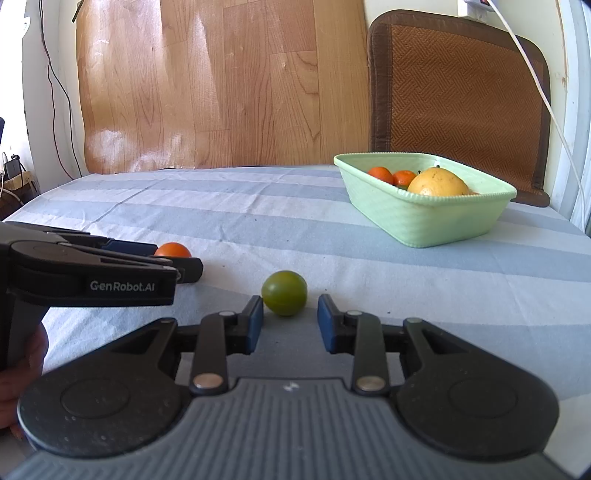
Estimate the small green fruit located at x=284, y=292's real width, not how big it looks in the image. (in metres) The small green fruit located at x=284, y=292 has a width of 0.025 metres.
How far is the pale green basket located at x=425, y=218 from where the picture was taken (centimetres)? The camera sees the pale green basket located at x=425, y=218 at a depth of 20.0 centimetres.
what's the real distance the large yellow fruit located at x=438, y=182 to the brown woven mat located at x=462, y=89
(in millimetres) The large yellow fruit located at x=438, y=182 and the brown woven mat located at x=462, y=89 are 307 millimetres apart.
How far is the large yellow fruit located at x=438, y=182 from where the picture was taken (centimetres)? The estimated depth of the large yellow fruit located at x=438, y=182 from the camera is 20.9 centimetres.
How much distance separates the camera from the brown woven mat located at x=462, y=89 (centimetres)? The estimated depth of the brown woven mat located at x=462, y=89 from the camera is 35.5 centimetres.
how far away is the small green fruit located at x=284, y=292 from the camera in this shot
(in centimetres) The distance from the camera to the small green fruit located at x=284, y=292 is 14.1 centimetres.
